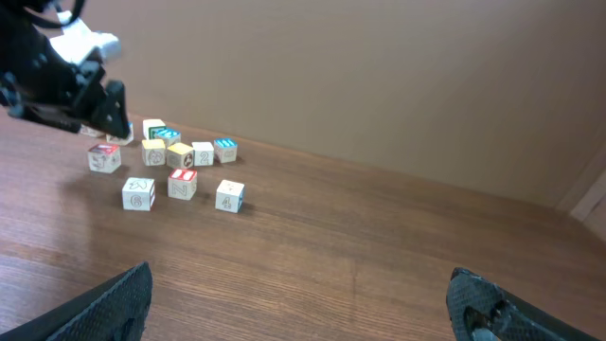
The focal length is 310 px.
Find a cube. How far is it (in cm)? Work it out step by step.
Position in the image: (137, 189)
Opposite edges: (137, 209), (139, 178)
Apparent size = √((139 − 137)² + (209 − 178)²) = 31 px
Actual size ≈ 3.8 cm
Depth = focal length × actual size ÷ apparent size = 310 × 3.8 ÷ 31 = 38.0 cm
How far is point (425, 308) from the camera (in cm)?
32.7
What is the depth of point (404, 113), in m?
0.583
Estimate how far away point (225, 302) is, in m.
0.286
